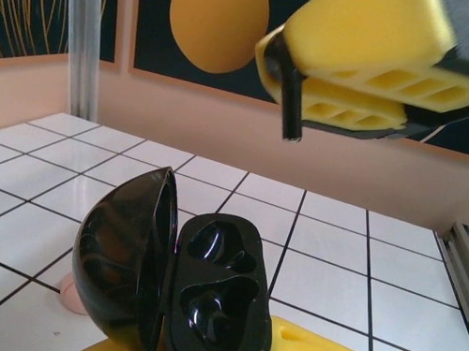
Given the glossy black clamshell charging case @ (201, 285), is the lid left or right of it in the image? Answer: Left
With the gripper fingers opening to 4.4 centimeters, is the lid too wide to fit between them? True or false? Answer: False
